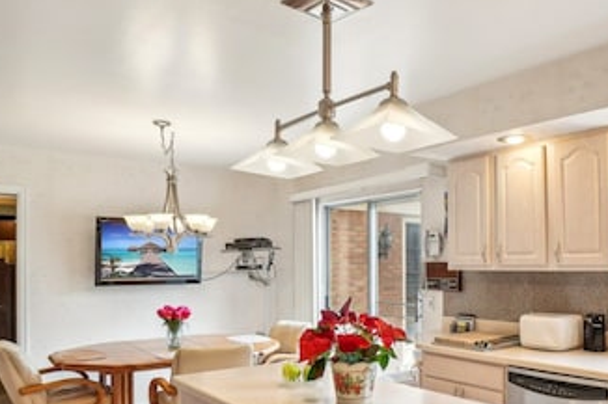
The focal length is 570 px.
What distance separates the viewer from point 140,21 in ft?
8.61

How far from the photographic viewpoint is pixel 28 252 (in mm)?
5189

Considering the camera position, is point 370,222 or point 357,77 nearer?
point 357,77

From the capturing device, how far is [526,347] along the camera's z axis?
3.01 metres

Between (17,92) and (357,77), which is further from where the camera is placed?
(17,92)

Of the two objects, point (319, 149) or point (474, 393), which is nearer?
point (319, 149)

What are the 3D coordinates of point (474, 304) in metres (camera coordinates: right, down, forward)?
(1.16, 0.70, 3.69)

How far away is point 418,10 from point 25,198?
13.4ft

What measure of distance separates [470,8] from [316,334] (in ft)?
4.67

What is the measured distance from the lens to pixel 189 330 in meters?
5.76

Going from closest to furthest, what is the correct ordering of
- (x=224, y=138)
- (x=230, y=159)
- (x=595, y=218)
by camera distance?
(x=595, y=218) → (x=224, y=138) → (x=230, y=159)

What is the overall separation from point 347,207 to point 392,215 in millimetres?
609

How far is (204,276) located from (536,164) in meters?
3.77

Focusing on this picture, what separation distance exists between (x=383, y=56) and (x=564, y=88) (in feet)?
2.92

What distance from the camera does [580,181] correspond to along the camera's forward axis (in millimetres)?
2819

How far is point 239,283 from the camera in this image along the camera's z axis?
20.1 ft

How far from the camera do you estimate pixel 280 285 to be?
6.16 m

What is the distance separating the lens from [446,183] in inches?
153

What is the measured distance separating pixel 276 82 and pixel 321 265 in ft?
8.85

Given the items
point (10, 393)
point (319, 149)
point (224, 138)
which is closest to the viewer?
point (319, 149)

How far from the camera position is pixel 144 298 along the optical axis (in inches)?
221

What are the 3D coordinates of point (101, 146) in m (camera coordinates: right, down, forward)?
(-1.63, -0.43, 5.11)

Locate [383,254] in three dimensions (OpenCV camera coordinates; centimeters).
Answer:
(72, 47, 501)
